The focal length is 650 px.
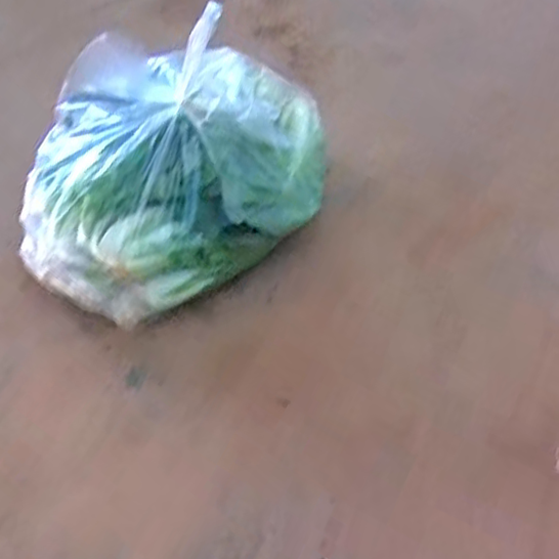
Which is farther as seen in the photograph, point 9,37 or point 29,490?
point 9,37

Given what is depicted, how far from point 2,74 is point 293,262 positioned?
0.68m

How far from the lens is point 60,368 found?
31.10 inches

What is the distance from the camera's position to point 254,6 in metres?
1.29

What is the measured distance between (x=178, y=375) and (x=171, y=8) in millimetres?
983

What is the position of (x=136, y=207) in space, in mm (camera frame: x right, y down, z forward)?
(-157, -80, 722)

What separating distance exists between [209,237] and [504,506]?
1.386ft

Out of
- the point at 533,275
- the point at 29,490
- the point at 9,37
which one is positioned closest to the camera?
the point at 29,490

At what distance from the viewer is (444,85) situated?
125.3 centimetres

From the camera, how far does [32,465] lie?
72.6 cm

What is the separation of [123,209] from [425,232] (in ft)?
1.49

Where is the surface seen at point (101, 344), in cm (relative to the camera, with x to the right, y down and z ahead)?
(-21.5, 7.9, 79.5)

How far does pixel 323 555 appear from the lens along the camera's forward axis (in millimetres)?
606

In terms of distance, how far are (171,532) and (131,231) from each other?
31.5 centimetres

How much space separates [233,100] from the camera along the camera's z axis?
28.51 inches

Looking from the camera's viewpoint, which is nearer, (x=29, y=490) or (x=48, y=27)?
(x=29, y=490)

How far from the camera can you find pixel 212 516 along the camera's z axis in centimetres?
65.1

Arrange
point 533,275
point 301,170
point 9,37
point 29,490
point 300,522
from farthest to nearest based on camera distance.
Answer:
point 9,37, point 533,275, point 301,170, point 29,490, point 300,522

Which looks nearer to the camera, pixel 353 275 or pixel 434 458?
pixel 434 458

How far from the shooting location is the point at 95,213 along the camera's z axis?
2.342 ft

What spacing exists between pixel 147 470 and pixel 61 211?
0.30 m

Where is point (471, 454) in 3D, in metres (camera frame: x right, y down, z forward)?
(0.198, 0.180, 0.672)

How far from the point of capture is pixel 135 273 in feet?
2.38
